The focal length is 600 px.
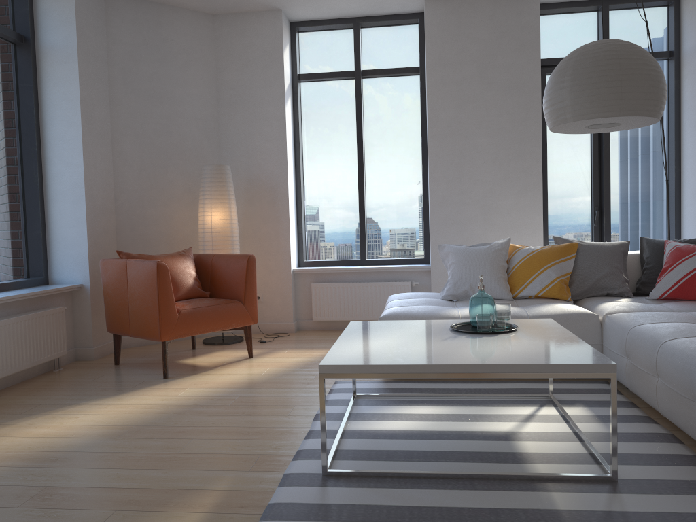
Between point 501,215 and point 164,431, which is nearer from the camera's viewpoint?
point 164,431

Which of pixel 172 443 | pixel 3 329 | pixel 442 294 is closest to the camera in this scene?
pixel 172 443

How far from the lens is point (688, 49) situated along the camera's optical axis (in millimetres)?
5313

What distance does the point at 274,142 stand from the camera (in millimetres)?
5621

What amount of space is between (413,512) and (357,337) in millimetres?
994

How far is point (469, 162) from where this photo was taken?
5.42m

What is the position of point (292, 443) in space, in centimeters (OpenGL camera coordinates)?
(-25, -83, -273)

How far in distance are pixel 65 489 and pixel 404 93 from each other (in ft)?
15.4

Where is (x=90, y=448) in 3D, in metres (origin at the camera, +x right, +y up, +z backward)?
(-1.17, -0.85, -2.74)

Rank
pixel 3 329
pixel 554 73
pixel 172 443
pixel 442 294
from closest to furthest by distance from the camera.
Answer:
pixel 172 443
pixel 554 73
pixel 3 329
pixel 442 294

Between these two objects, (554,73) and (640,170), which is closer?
(554,73)

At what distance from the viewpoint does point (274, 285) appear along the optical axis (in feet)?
18.7

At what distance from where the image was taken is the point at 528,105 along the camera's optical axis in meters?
5.33

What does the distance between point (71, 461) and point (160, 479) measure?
0.50m

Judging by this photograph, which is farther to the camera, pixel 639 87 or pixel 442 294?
pixel 442 294

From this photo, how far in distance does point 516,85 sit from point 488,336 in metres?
3.30

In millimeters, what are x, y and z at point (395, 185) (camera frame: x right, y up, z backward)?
(475, 751, -5969)

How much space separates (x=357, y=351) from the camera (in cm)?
254

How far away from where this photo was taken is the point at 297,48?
19.5ft

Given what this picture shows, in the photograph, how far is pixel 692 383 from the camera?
7.87 ft

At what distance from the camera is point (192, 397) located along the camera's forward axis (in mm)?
3551

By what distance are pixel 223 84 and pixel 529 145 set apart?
286 cm

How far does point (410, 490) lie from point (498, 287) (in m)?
2.31
